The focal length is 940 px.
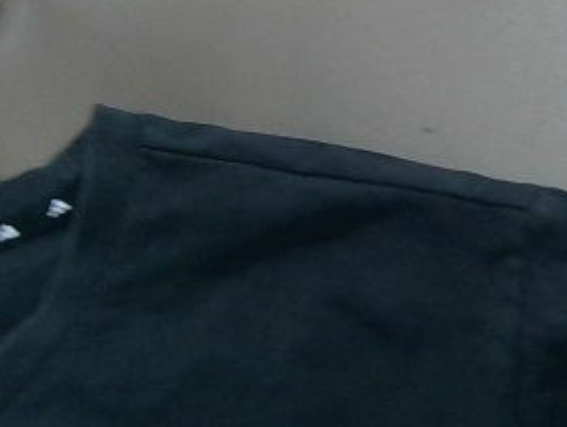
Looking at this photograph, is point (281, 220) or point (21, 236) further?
point (21, 236)

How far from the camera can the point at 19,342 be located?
11.56 inches

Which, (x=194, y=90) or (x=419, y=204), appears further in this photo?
(x=194, y=90)

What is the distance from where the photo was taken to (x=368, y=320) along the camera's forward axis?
0.275 meters

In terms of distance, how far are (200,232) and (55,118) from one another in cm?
7.4

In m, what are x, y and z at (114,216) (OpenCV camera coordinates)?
(-0.053, 0.001, 0.302)

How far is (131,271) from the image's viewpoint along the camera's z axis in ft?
0.971

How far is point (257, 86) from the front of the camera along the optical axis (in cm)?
32.2

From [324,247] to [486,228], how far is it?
0.050 metres

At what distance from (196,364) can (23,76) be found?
130 millimetres

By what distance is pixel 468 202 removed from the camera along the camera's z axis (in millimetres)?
281

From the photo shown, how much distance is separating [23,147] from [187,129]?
6.1 cm

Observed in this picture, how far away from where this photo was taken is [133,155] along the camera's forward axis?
1.009ft

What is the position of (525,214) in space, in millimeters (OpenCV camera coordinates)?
(72, 0, 275)

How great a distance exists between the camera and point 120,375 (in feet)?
0.931

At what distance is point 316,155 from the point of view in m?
0.298

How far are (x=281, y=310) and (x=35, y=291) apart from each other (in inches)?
3.11

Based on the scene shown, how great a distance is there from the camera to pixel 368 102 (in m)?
0.310

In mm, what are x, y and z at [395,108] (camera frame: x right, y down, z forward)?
(37, -35, 307)

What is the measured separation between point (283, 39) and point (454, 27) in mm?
59

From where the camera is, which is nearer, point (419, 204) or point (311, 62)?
point (419, 204)
